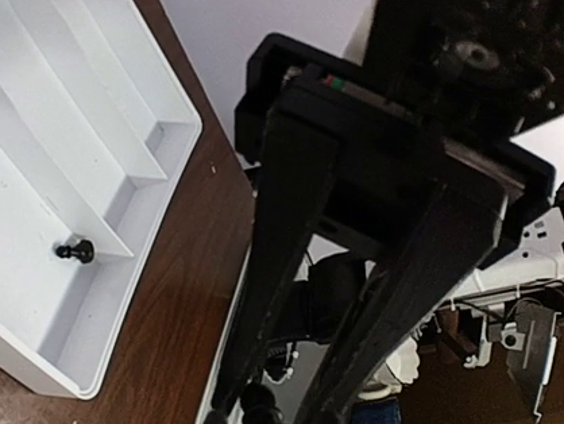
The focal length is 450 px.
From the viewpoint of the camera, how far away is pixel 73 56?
278 mm

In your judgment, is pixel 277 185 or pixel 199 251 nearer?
pixel 277 185

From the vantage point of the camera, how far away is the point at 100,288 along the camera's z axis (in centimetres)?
27.3

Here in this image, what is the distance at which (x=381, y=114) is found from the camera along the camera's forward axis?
12.2cm

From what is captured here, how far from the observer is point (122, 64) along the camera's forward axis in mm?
357

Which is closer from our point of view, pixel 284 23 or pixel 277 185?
pixel 277 185

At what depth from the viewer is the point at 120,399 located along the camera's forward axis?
0.29 meters

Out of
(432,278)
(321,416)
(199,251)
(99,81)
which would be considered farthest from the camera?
(199,251)

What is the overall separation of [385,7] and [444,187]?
2.23 inches

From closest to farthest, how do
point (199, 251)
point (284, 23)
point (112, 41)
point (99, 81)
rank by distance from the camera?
point (99, 81), point (112, 41), point (199, 251), point (284, 23)

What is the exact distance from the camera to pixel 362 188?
13.0 cm

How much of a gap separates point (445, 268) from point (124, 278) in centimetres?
21.7

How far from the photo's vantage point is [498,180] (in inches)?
4.75

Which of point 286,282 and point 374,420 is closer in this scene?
point 286,282

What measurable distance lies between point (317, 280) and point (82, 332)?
0.26 meters

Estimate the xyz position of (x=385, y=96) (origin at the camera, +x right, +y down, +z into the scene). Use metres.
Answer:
(0.030, -0.033, 0.125)

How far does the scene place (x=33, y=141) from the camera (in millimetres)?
227

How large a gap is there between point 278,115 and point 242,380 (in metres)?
0.07

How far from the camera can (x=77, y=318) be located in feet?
0.86

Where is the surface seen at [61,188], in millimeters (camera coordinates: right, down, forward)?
(-132, -13, 251)

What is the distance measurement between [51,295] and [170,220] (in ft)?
0.53

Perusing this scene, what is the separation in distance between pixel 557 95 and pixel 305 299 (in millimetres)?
416

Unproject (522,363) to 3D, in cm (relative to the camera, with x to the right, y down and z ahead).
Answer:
(46.8, 29.7, 76.9)
